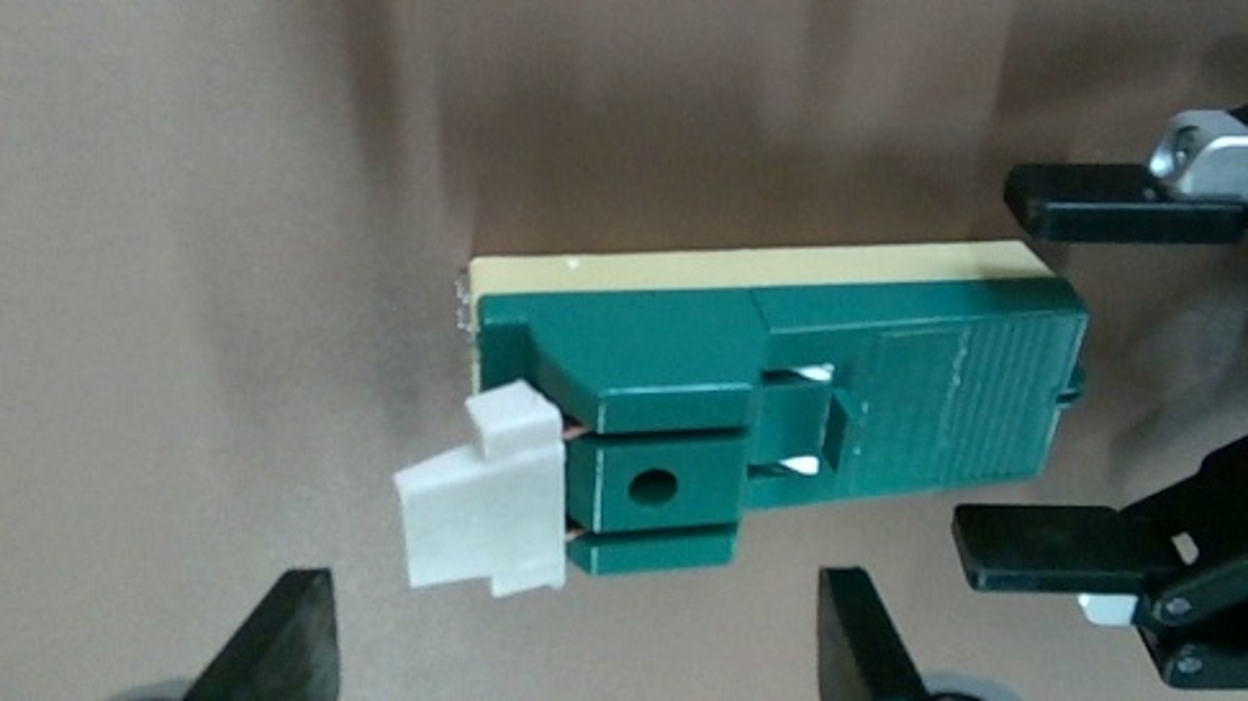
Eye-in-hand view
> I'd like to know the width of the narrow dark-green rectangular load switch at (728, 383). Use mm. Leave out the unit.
50
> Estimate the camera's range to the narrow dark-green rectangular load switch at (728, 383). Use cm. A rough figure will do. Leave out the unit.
17
